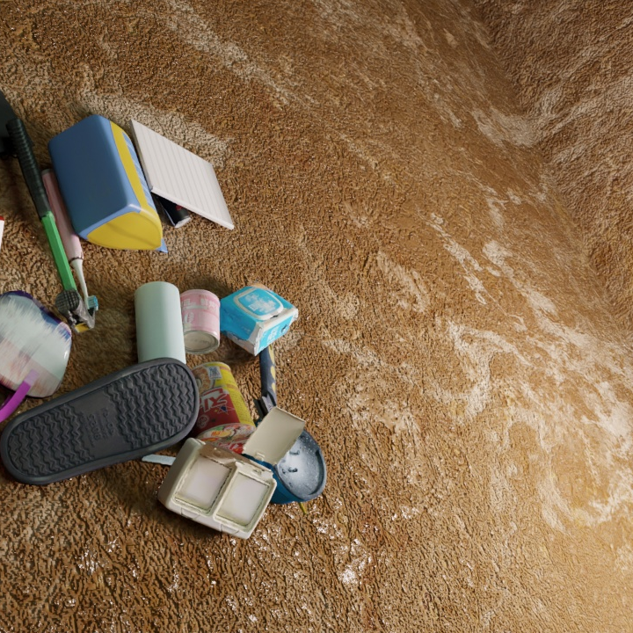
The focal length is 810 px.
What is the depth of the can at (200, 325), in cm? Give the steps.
Edges: (199, 289), (199, 354)
Actual size ≈ 9.6 cm
Apparent size = 354 − 289 = 65 px
Depth = focal length × actual size ÷ apparent size = 810 × 9.6 ÷ 65 = 119.6 cm
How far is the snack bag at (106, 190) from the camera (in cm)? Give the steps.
Edges: (89, 115), (138, 250)
Actual size ≈ 21.1 cm
Apparent size = √((138 − 89)² + (250 − 115)²) = 144 px
Depth = focal length × actual size ÷ apparent size = 810 × 21.1 ÷ 144 = 118.7 cm
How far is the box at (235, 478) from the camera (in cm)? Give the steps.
Edges: (275, 407), (218, 531)
Actual size ≈ 17.3 cm
Apparent size = √((275 − 218)² + (531 − 407)²) = 136 px
Depth = focal length × actual size ÷ apparent size = 810 × 17.3 ÷ 136 = 103.0 cm
